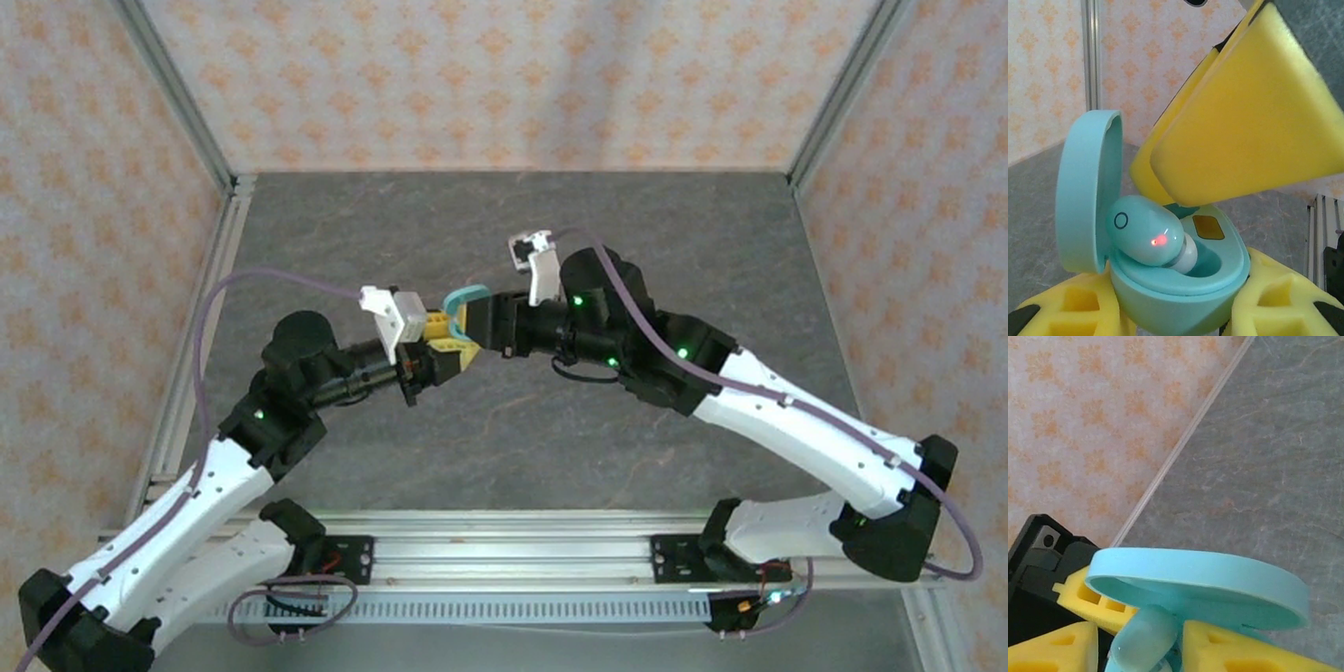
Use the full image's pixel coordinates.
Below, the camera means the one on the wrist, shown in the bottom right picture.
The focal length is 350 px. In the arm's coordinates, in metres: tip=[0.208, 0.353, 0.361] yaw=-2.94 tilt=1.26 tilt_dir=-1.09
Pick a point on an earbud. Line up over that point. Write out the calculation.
Earbud: at (1149, 638)
Going straight down, the gripper lands at: (1150, 641)
Error right in the picture ~ -0.001 m
Error up in the picture ~ 0.001 m
Picture right, in the arm's axes = (cos(yaw), sin(yaw)) = (cos(-2.94), sin(-2.94)) = (-0.980, -0.200)
Picture up, in the arm's axes = (-sin(yaw), cos(yaw)) = (0.200, -0.980)
Move = error right * picture right + error up * picture up = -0.001 * (-0.980, -0.200) + 0.001 * (0.200, -0.980) = (0.001, -0.001) m
Goal = tip + move = (0.208, 0.353) + (0.001, -0.001) = (0.209, 0.352) m
Length of the move = sqrt(0.001**2 + (-0.001)**2) = 0.001 m
Lined up already (within 0.02 m)? 0.001 < 0.02, so yes
